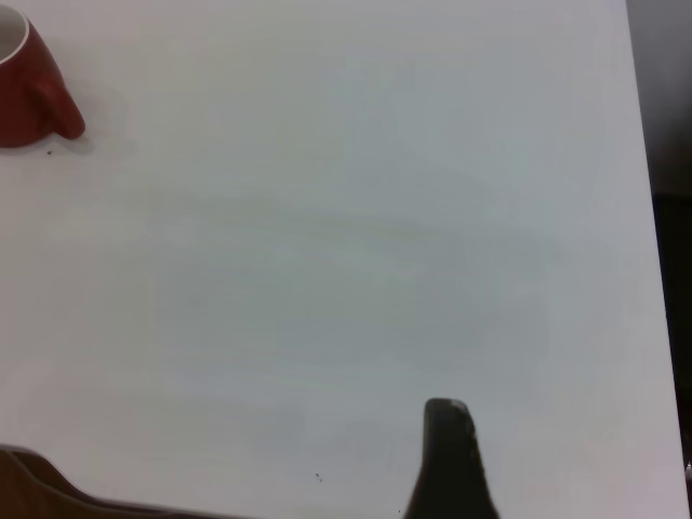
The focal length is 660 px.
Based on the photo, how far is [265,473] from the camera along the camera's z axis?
44.8cm

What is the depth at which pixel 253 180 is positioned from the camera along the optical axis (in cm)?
56.0

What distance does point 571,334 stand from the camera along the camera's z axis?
504 mm

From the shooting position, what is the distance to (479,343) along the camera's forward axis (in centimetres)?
49.8

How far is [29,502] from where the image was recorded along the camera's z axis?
1.409 feet

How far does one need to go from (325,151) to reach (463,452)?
0.491 m

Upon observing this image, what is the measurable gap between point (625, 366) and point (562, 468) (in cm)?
9.5

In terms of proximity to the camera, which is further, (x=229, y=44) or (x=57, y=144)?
(x=229, y=44)

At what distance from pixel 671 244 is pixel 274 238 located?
50.9cm

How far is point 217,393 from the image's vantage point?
472 millimetres

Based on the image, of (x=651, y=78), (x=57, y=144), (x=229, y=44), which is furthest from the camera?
(x=651, y=78)

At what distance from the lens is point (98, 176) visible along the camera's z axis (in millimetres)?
555

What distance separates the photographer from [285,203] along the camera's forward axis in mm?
550

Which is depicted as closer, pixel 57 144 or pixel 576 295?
pixel 576 295

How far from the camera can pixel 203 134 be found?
22.84 inches

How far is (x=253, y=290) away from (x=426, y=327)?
0.448 feet

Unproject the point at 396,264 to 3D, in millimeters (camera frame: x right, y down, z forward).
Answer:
(45, -1, 527)

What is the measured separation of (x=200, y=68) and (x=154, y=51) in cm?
4.9

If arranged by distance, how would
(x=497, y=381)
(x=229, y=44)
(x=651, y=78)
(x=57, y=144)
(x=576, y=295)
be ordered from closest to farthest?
(x=497, y=381) < (x=576, y=295) < (x=57, y=144) < (x=229, y=44) < (x=651, y=78)

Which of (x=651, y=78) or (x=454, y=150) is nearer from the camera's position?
(x=454, y=150)

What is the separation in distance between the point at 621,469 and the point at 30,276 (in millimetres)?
454

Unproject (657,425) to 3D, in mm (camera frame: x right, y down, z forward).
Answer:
(226, 114, 473)

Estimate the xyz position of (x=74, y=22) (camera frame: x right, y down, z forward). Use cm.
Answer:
(-25.5, -23.4, 63.8)
